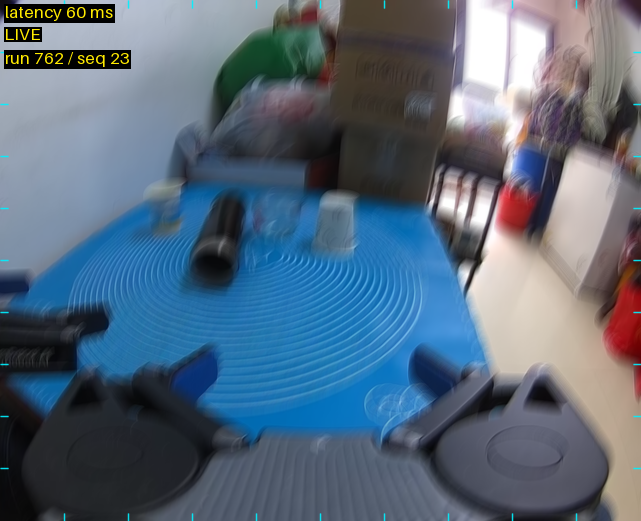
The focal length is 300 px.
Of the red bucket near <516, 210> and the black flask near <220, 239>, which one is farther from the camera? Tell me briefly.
It's the red bucket.
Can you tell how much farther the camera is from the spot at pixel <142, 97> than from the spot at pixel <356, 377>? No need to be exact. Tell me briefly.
10 inches.
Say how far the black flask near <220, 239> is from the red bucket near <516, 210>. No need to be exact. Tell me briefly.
Just about 89 inches.
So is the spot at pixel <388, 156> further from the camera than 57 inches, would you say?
No.
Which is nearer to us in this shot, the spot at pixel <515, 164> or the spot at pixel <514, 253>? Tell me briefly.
It's the spot at pixel <514, 253>.
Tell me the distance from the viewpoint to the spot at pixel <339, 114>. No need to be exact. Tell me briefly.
24 inches from the camera.
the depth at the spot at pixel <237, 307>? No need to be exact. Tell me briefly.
Maybe 13 inches.
